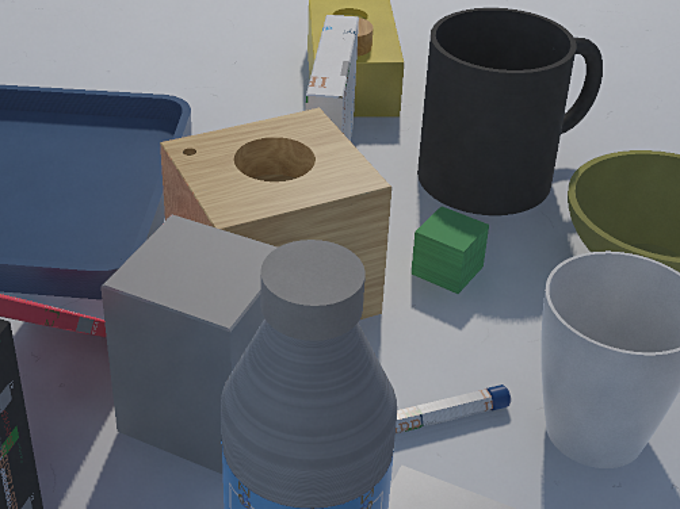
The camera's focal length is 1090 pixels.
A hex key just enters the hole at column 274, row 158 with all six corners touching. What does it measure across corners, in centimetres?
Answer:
4.0
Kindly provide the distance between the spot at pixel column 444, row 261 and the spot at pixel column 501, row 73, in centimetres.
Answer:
10.4
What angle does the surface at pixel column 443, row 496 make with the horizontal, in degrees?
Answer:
0
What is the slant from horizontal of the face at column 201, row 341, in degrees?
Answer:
90
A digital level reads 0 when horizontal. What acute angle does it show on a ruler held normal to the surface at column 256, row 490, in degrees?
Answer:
1
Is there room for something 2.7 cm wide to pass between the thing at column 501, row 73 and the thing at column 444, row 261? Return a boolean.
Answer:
True
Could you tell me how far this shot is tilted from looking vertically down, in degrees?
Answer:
52
